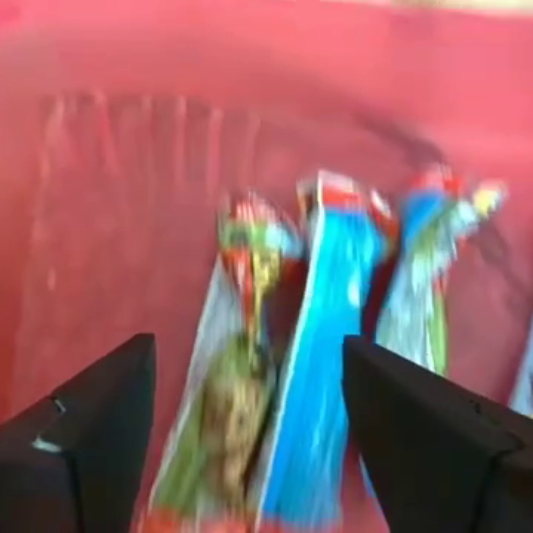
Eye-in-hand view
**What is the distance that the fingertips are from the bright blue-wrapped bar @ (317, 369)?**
About 72 mm straight-line.

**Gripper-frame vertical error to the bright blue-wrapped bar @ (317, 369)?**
You'd move 37 mm down.

